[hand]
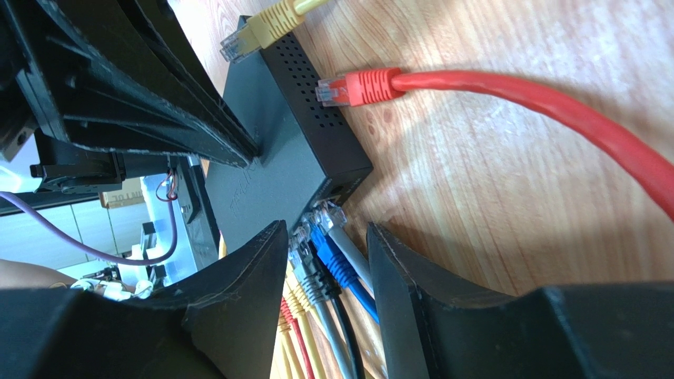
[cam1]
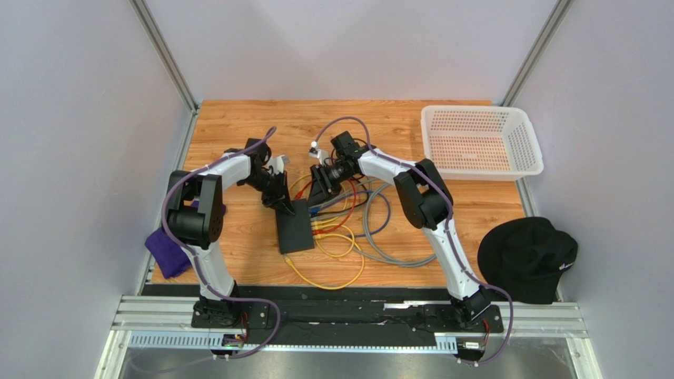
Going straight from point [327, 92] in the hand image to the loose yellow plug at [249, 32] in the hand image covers 4.3 centimeters.
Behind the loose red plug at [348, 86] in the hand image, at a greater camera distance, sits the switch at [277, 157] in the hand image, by 3.1 centimeters.
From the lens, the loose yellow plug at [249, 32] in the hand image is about 14.6 centimeters away.
